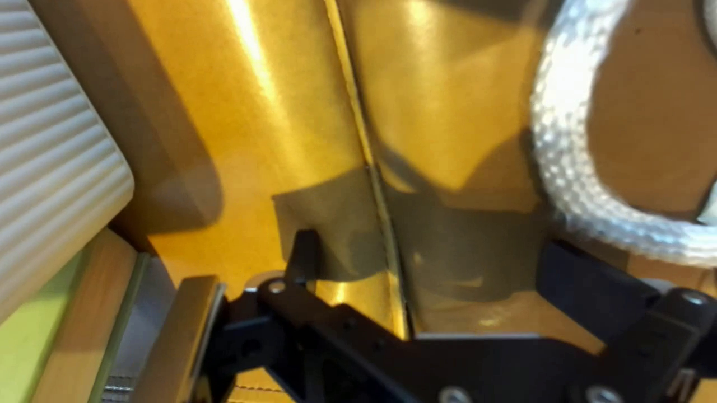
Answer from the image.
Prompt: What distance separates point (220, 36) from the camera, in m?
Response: about 0.134m

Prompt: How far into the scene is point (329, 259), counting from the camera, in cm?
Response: about 16.5cm

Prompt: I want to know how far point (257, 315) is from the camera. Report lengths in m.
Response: about 0.108m

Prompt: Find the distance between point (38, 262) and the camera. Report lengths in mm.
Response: about 130mm

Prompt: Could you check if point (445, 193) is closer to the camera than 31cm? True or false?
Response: true

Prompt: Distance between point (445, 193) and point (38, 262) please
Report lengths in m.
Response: about 0.136m

